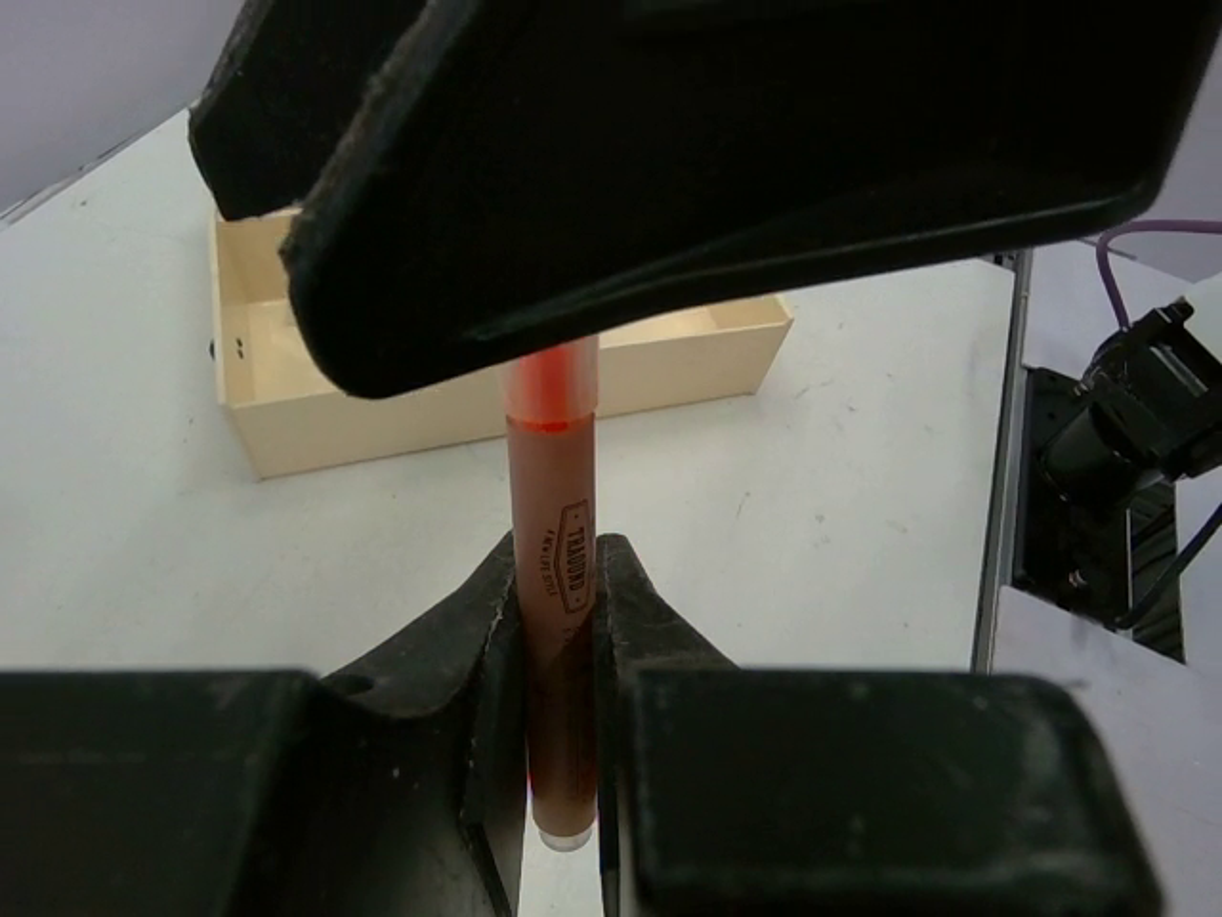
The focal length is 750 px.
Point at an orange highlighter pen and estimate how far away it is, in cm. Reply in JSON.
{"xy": [548, 383], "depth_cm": 8.7}
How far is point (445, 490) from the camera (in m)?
0.451
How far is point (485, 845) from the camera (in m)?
0.075
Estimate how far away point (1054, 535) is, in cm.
48.6
